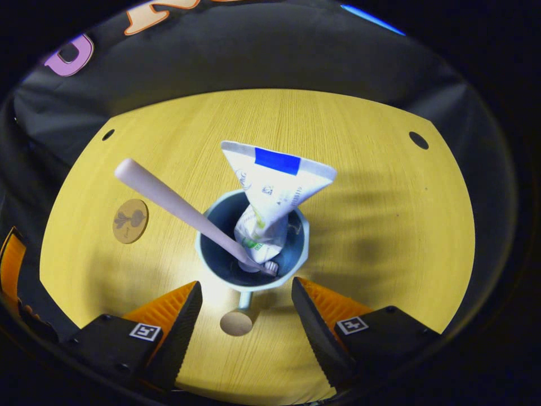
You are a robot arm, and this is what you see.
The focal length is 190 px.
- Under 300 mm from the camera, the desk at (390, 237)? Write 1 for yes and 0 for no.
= 1
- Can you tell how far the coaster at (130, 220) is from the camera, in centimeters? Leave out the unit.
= 20.7
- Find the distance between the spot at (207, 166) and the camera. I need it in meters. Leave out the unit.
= 0.242
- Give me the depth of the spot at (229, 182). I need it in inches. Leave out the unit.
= 9.0
